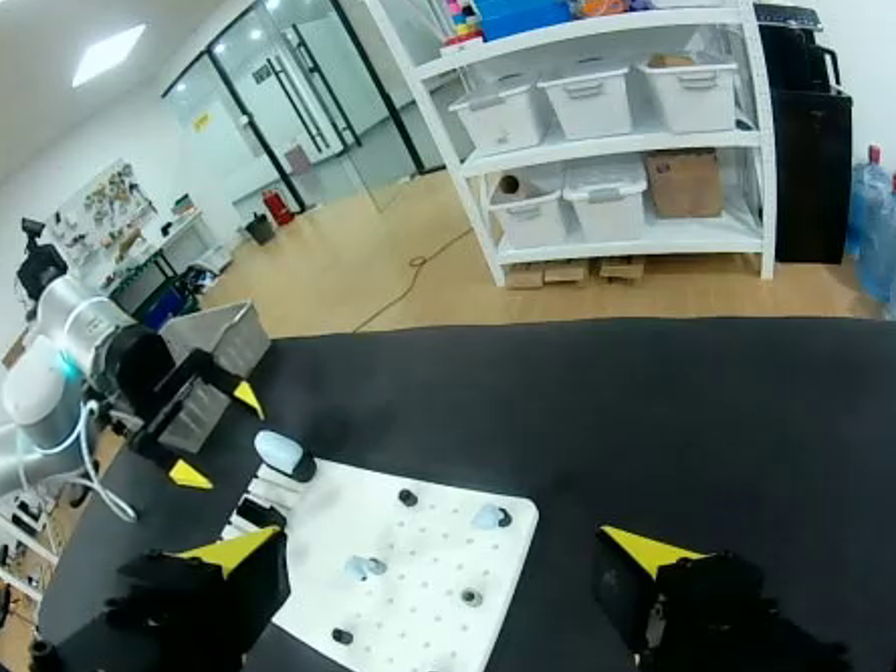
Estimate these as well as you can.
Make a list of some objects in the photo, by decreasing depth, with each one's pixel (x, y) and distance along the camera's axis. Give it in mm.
- white storage bin: [539, 220]; 1522 mm
- white storage bin: [604, 194]; 1326 mm
- cardboard box: [683, 184]; 1296 mm
- white metal shelf: [735, 229]; 1268 mm
- white storage bin: [507, 114]; 1238 mm
- white metal shelf: [650, 136]; 1084 mm
- white storage bin: [588, 97]; 1082 mm
- white storage bin: [699, 95]; 891 mm

